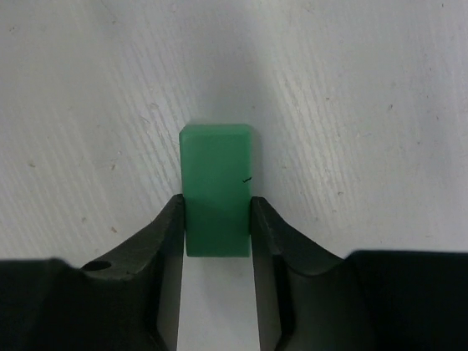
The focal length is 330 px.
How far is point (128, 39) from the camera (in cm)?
14.3
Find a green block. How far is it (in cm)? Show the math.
Position in the image: (214, 150)
Endpoints: (215, 125), (215, 256)
Span in the image = 256 − 125 = 131 px
Actual span ≈ 5.8 cm
Distance from the camera = focal length × actual span ÷ span in the image = 330 × 5.8 ÷ 131 = 14.6 cm
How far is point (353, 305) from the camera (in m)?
0.038
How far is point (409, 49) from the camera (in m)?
0.137
